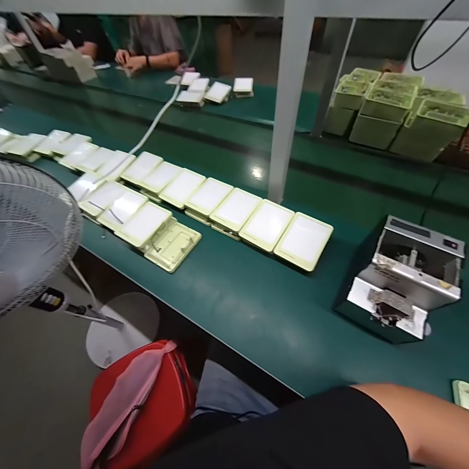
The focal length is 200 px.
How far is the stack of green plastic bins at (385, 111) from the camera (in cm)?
78.8
